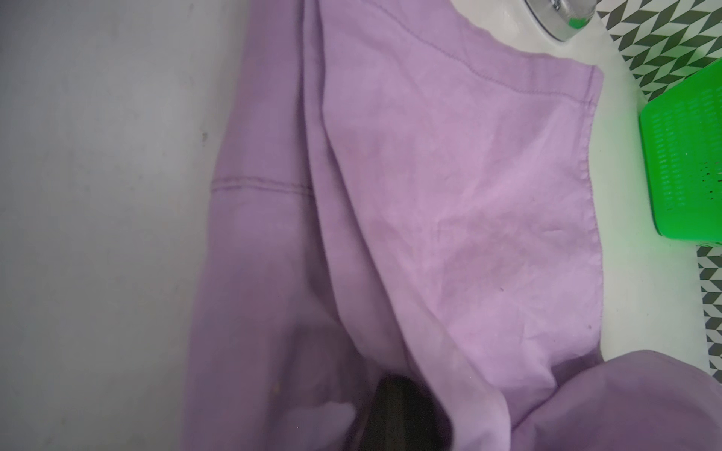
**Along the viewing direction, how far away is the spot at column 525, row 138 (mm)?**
About 148 mm

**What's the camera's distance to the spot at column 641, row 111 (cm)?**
About 44.3 cm

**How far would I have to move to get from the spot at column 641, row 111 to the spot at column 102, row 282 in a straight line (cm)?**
About 69.2 cm

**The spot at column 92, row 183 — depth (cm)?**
About 6.6 cm

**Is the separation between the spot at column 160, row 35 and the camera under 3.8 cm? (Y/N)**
N

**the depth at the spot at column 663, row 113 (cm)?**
About 38.7 cm

